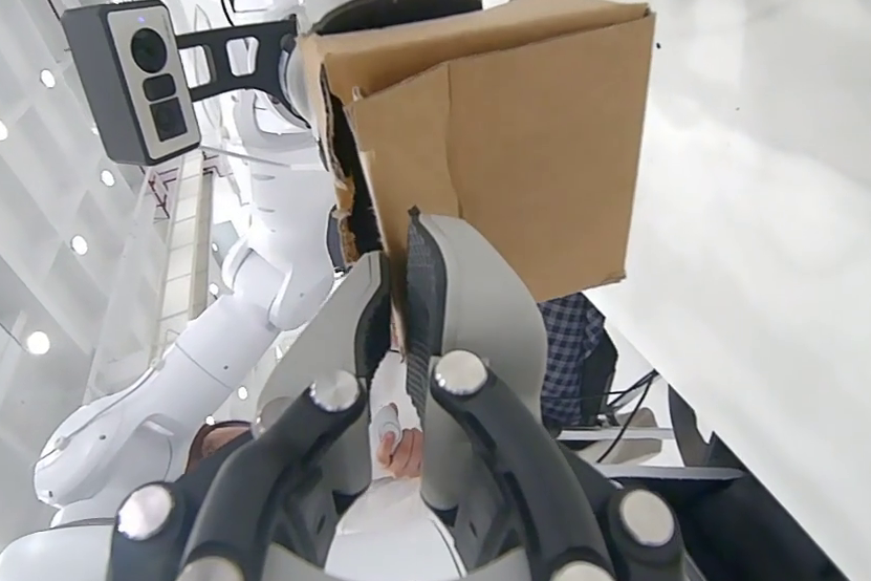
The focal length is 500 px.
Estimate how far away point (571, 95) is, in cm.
12.7
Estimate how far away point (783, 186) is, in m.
0.216
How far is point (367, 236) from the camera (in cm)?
15.6
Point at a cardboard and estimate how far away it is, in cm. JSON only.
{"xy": [504, 121], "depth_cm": 12.7}
